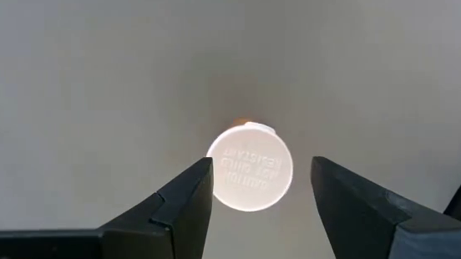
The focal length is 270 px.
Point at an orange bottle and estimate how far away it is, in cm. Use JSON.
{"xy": [250, 168], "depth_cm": 13.9}
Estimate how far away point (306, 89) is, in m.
0.20
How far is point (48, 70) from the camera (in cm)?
19.3
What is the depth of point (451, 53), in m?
0.19
